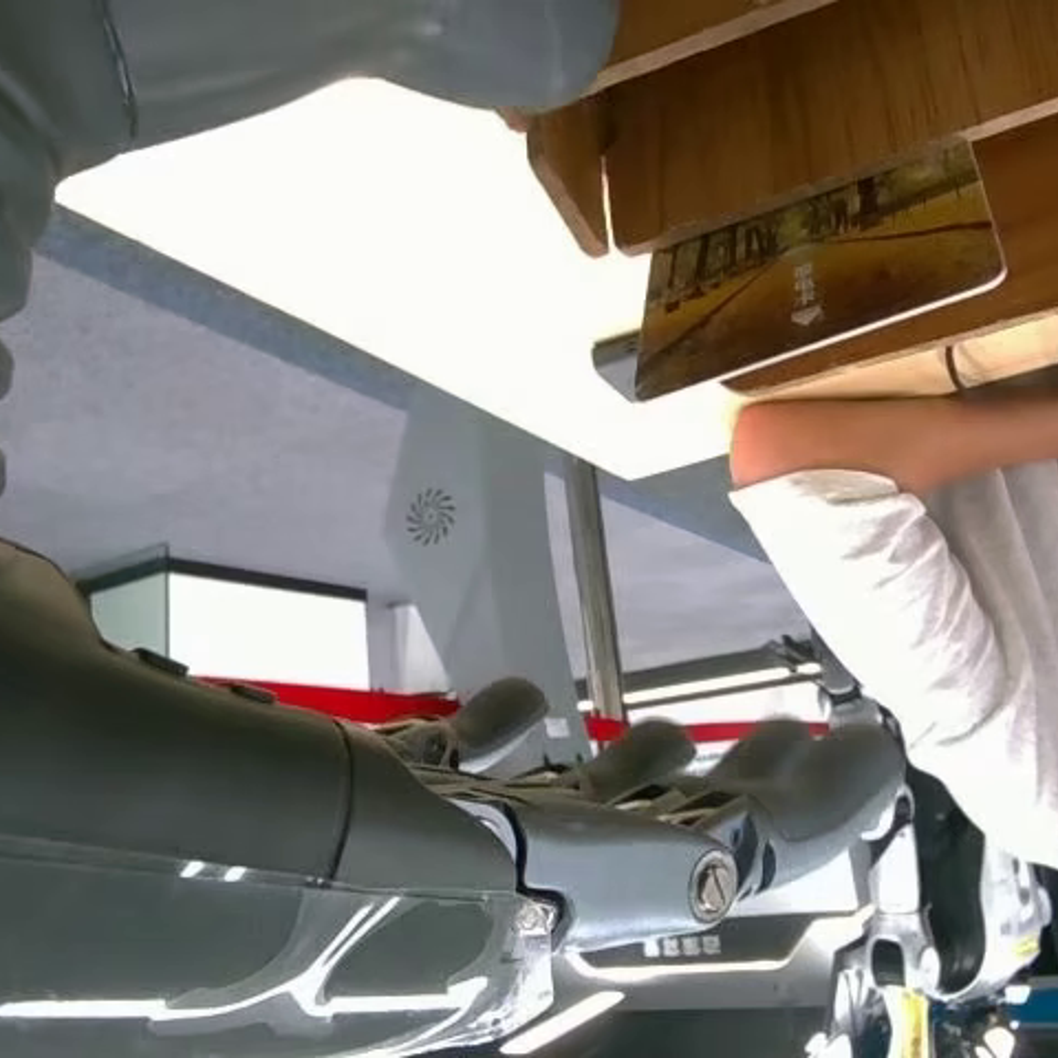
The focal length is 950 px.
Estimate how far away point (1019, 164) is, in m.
0.152
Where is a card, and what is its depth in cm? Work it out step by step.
Location: (816, 258)
Endpoints: (642, 333), (989, 209)
Apparent span = sqrt((989 - 642)^2 + (333 - 209)^2) = 368 px
Real span ≈ 4.9 cm
Distance from the camera = focal length * real span / apparent span = 950 * 4.9 / 368 = 12.6 cm
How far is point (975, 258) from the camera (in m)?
0.115
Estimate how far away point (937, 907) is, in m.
1.615
